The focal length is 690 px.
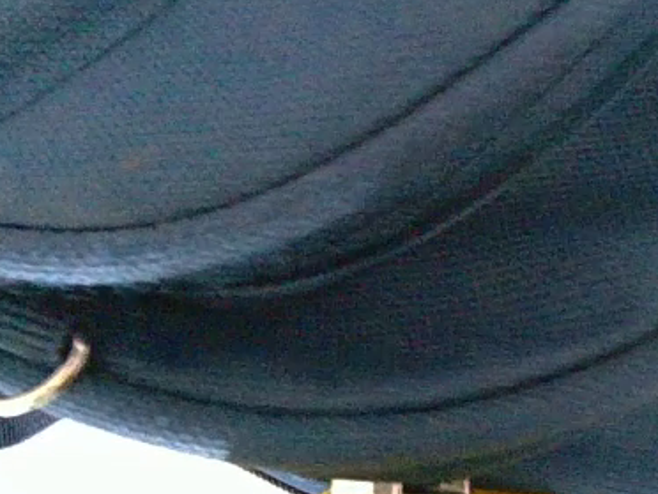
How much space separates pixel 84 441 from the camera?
0.758ft

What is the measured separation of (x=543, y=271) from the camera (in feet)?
0.289

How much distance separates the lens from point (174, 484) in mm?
222

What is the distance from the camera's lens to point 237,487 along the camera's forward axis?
0.708 feet

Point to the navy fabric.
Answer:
(441, 121)
